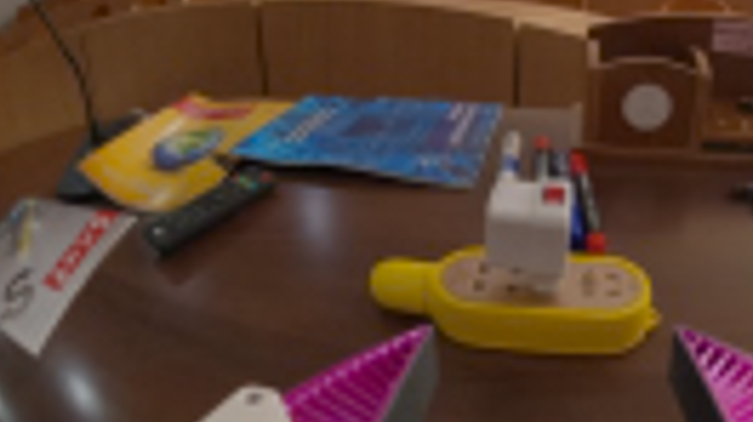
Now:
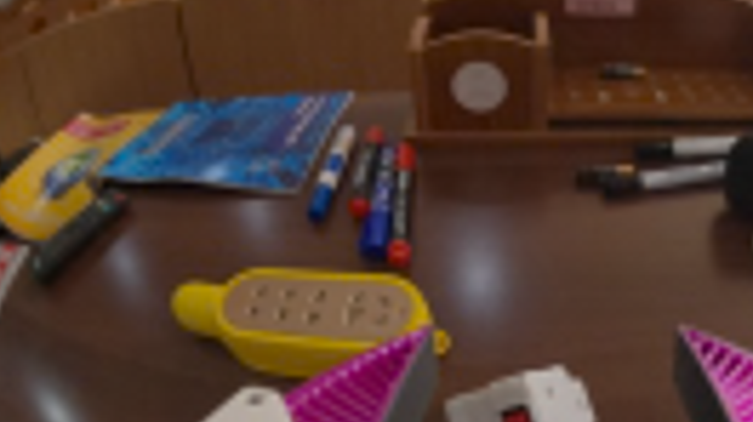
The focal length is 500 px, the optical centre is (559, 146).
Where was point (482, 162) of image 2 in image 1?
[645, 174]
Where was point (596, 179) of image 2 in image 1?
[747, 194]
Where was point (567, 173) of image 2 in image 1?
[720, 188]
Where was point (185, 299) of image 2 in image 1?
[385, 275]
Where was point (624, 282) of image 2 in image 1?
out of view
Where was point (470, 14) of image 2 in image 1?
[629, 42]
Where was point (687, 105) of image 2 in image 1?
out of view
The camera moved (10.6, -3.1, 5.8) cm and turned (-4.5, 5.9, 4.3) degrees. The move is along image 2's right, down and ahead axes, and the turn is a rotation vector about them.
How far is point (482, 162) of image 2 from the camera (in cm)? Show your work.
Same point in image 1: (645, 174)
Lens distortion: small
With the camera's turn undone = (645, 174) rotated by (4.5, -5.9, -4.3) degrees = (593, 130)
Shift in x = 593 - 482 = 111 px
Pixels from centre = 593 - 559 = 34 px
Depth = (focal length * move right - pixels from centre * move ahead) / shift = (500 * 10.6 - 34 * 5.8) / 111 = (5300 - 197.2) / 111 = 5102.8 / 111 = 46.0 cm
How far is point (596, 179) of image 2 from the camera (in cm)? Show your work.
Same point in image 1: (747, 194)
Lens distortion: too large to triangulate
Estimated depth: about 42.3 cm
